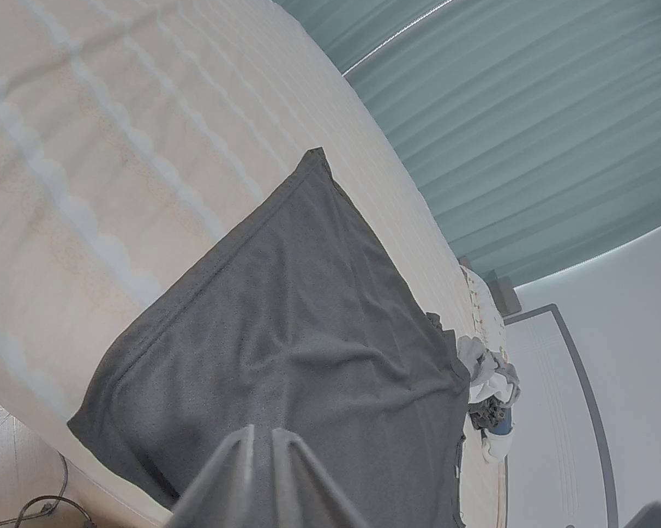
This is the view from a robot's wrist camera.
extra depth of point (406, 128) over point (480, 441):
30 inches
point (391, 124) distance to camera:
59 inches
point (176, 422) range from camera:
5 inches
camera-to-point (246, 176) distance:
10 inches
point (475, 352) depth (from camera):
27 inches
